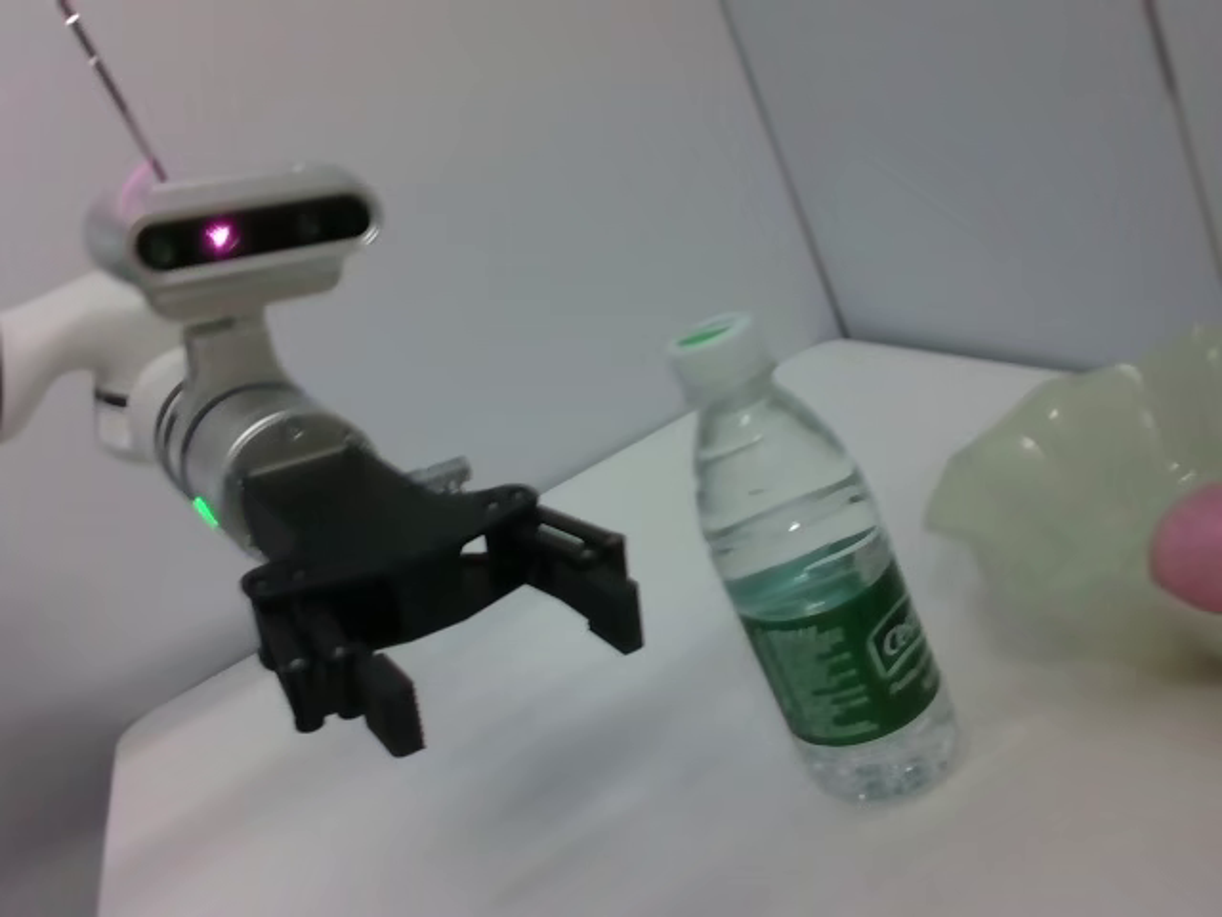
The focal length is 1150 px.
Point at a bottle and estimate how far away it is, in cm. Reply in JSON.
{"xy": [823, 593], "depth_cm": 38.7}
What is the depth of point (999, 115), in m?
0.62
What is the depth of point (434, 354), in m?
0.82
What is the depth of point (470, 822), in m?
0.51
